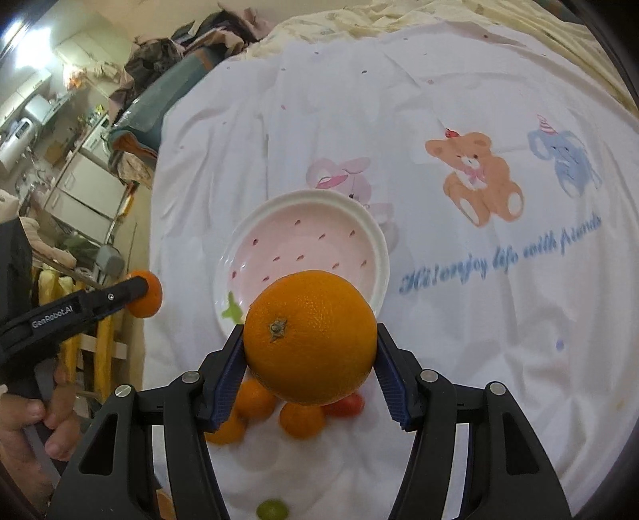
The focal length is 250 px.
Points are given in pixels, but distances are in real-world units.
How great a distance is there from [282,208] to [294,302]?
0.710 feet

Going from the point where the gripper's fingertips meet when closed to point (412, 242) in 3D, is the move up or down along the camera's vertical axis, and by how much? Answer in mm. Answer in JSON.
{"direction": "up", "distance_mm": 60}

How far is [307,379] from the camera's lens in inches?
3.38

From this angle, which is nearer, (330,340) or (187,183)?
(330,340)

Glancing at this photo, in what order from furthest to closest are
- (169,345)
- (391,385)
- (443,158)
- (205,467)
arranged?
(169,345) → (443,158) → (391,385) → (205,467)

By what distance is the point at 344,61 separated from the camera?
1.284ft

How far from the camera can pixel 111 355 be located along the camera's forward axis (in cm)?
101.1

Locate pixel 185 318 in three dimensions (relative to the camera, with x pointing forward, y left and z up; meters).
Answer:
(0.288, 0.162, -0.068)

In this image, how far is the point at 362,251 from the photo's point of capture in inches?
9.69

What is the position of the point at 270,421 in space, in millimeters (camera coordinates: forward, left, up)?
(215, 41, -159)

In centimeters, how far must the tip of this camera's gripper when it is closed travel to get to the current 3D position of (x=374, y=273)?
11.7

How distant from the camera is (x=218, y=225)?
33.0cm

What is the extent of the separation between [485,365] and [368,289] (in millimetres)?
134

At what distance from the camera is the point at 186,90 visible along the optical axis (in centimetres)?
46.6

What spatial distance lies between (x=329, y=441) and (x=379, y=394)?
0.07m

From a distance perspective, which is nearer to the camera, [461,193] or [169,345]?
[461,193]

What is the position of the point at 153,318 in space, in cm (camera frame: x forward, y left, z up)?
(30.1, 22.8, -7.6)

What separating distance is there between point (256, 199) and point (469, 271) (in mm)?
275

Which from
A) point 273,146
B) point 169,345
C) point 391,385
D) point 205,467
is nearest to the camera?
point 205,467

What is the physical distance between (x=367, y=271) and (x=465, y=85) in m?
0.35

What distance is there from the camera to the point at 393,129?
279 millimetres

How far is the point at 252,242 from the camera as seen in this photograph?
301 mm

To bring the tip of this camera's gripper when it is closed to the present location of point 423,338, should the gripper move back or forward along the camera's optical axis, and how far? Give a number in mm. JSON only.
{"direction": "forward", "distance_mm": 59}

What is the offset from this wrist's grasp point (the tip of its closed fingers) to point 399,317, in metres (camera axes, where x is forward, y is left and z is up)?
(0.078, -0.079, -0.009)

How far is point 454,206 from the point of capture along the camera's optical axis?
21.3 centimetres

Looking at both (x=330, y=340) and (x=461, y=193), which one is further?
(x=461, y=193)

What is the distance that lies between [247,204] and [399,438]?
33.1 cm
